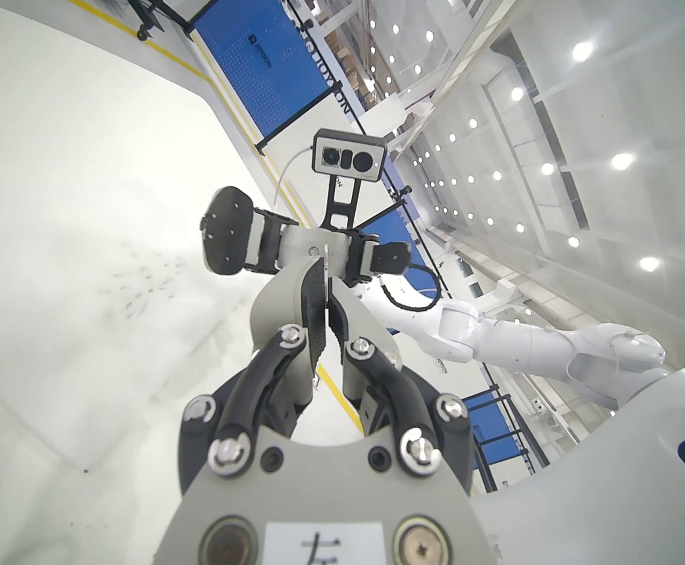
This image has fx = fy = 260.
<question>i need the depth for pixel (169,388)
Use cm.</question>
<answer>Approx. 24.1 cm.</answer>
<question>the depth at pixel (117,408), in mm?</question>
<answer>Approx. 195 mm.</answer>
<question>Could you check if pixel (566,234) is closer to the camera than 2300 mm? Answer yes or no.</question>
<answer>No.</answer>
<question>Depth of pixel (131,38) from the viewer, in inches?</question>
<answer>Approx. 67.5 in.</answer>
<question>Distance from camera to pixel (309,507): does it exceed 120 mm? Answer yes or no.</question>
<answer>No.</answer>
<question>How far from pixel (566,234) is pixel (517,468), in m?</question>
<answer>Approx. 3.685 m.</answer>
